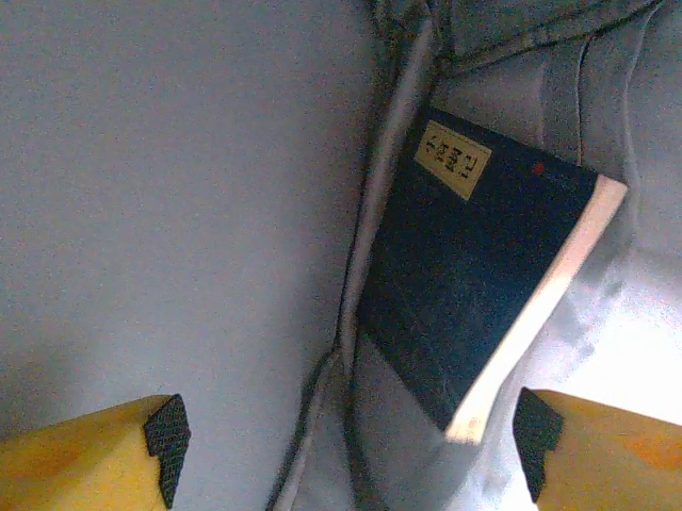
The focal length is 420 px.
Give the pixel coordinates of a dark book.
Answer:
[469,277]

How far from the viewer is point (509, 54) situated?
0.763ft

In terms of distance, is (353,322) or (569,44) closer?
(569,44)

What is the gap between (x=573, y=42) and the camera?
0.198m

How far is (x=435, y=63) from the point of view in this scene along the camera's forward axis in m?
0.295

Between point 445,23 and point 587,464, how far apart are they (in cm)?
29.3

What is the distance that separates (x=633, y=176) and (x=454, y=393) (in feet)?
0.414

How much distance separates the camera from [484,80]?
0.249m

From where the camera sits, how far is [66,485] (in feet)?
0.188

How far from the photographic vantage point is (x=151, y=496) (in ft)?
0.257

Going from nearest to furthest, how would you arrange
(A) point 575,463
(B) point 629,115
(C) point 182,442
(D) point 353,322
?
(A) point 575,463 < (C) point 182,442 < (B) point 629,115 < (D) point 353,322

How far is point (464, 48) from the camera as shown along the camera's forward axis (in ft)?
0.865

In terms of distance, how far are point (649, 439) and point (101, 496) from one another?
0.288 ft

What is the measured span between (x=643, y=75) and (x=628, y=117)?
0.055 ft

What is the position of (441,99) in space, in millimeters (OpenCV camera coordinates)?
(68, -108, 283)

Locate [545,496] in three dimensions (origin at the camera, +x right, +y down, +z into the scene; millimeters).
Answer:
(40, 46, 81)

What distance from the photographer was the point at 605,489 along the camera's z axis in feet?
0.205

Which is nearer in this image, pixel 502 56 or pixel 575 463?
pixel 575 463
